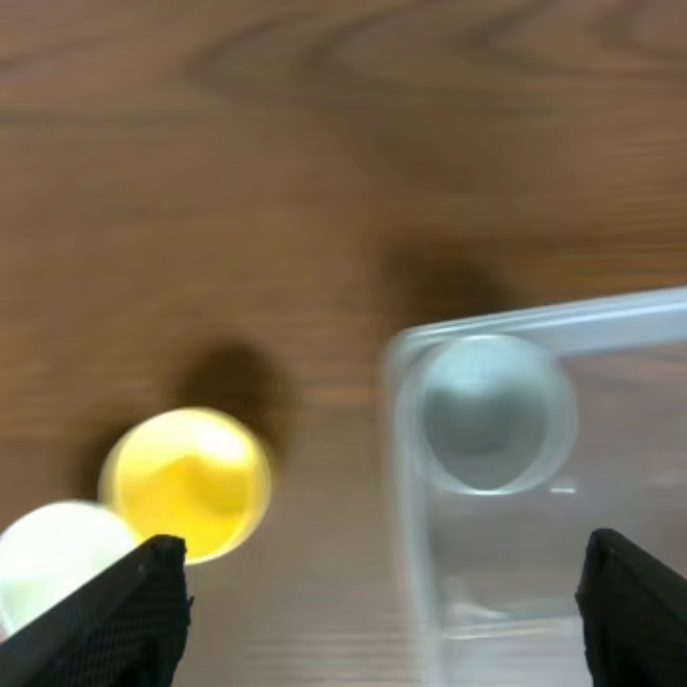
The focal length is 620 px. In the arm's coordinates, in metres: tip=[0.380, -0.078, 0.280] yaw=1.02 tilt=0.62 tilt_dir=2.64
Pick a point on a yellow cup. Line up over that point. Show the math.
Yellow cup: at (186, 483)
Going straight down, the gripper lands at: (387, 475)
Error right in the picture ≈ -0.123 m
Error up in the picture ≈ -0.005 m
Picture right, in the arm's axes = (cos(yaw), sin(yaw)) = (cos(1.02), sin(1.02)) = (0.523, 0.852)
Picture up, in the arm's axes = (-sin(yaw), cos(yaw)) = (-0.852, 0.523)
Move = error right × picture right + error up × picture up = -0.123 × (0.523, 0.852) + (-0.005) × (-0.852, 0.523) = (-0.060, -0.107) m
Target = tip + move = (0.380, -0.078) + (-0.060, -0.107) = (0.320, -0.185) m
Distance to move = √((-0.060)² + (-0.107)²) = 0.123 m
Lined up to begin with (within 0.02 m)? 0.123 ≥ 0.02, so no
